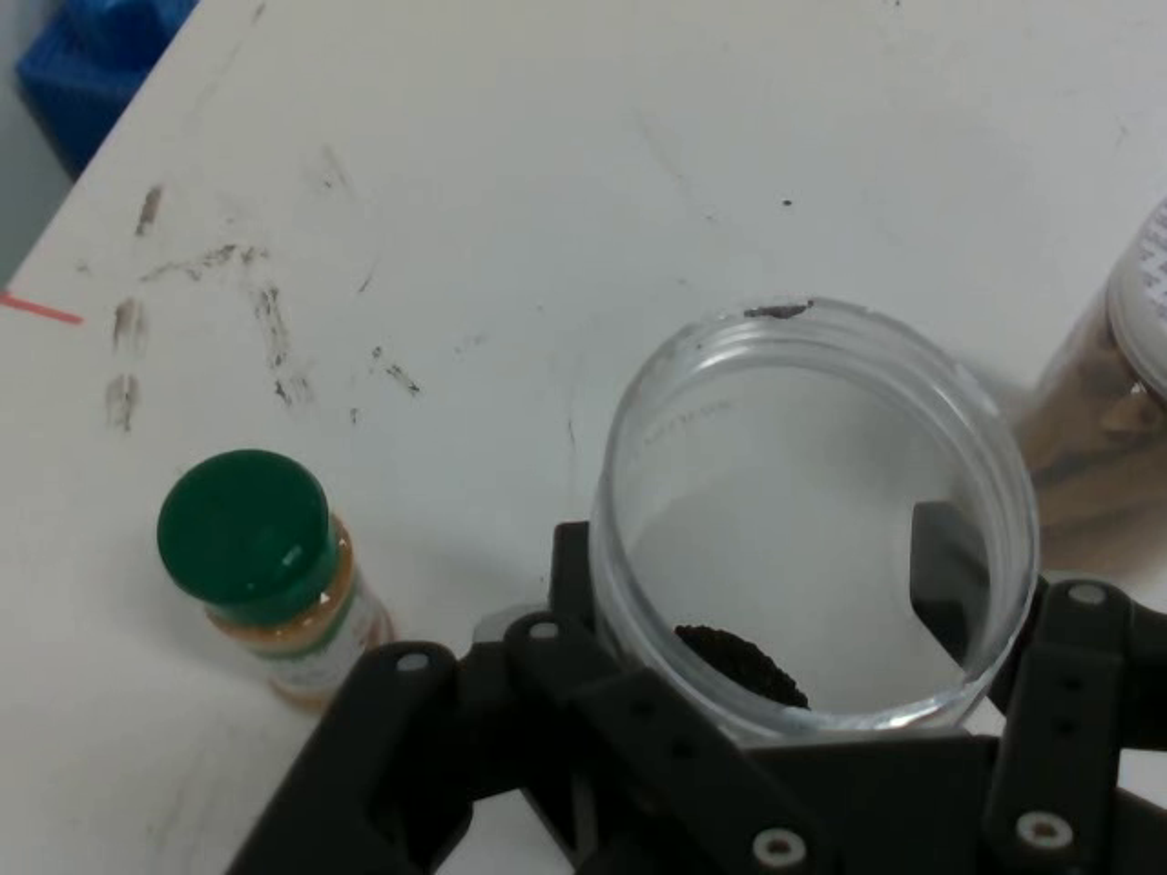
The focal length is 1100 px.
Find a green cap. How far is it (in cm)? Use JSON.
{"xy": [245, 524], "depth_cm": 24.1}
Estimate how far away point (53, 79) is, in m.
0.562
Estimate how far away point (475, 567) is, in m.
0.344
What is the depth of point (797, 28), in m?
0.454
